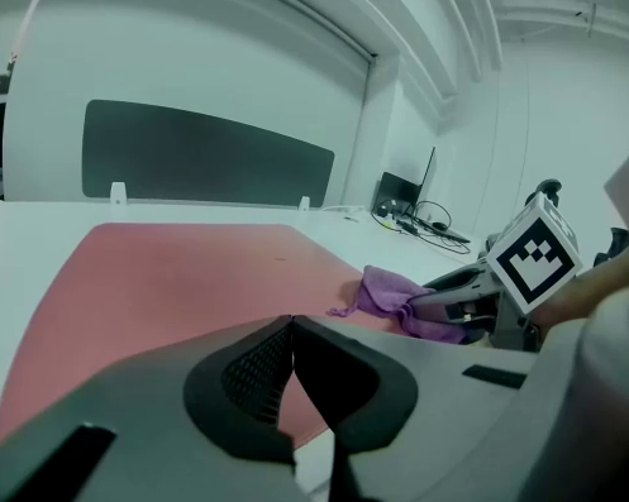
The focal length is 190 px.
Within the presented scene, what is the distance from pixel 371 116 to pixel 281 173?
2.733ft

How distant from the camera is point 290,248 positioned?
37.0 centimetres

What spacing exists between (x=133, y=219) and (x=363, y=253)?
1.689 ft

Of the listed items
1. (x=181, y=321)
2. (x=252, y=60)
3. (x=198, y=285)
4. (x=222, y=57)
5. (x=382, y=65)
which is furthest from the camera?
(x=382, y=65)

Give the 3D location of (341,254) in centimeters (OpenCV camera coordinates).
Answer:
(5.7, 0.9, 41.2)

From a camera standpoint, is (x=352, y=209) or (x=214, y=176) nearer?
(x=214, y=176)

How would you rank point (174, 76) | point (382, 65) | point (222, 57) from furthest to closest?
1. point (382, 65)
2. point (222, 57)
3. point (174, 76)

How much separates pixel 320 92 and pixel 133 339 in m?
1.14

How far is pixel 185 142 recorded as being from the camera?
14.18 inches

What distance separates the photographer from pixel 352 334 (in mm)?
94

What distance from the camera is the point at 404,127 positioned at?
3.488ft

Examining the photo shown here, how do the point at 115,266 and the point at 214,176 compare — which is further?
the point at 214,176

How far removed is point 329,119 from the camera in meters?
0.90

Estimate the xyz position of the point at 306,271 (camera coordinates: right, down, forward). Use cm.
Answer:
(-1.2, 3.3, 30.8)

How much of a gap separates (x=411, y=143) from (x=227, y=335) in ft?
5.17

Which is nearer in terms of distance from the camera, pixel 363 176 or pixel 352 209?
pixel 352 209

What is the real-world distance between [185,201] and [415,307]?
55.7 cm

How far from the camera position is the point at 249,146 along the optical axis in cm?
47.5

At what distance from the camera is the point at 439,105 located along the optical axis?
135.6 cm

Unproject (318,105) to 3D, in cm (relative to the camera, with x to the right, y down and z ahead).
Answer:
(3.9, -74.9, 82.3)

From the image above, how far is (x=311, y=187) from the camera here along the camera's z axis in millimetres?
702

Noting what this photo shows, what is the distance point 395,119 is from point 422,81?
0.61 m

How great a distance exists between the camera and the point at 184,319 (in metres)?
0.15
